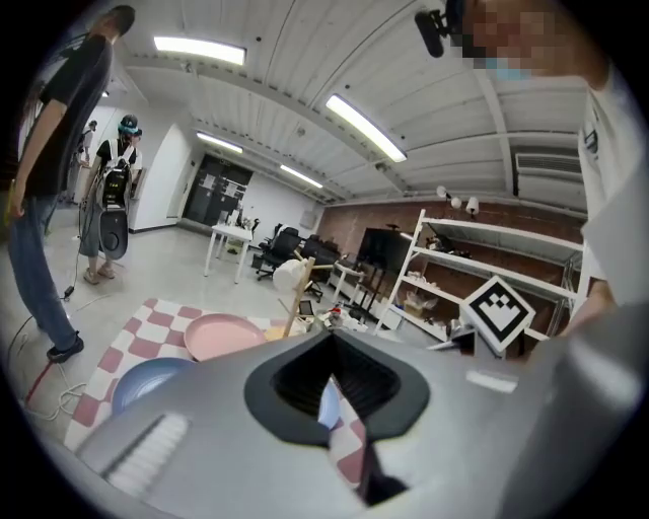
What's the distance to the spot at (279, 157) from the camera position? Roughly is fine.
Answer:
132 in
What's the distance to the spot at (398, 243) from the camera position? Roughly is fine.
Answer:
94 in
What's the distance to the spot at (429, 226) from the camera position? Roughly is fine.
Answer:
77 in
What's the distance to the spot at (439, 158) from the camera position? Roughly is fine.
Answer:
70 in
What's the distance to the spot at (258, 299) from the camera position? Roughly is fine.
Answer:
80 in
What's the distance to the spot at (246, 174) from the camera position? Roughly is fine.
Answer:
173 in
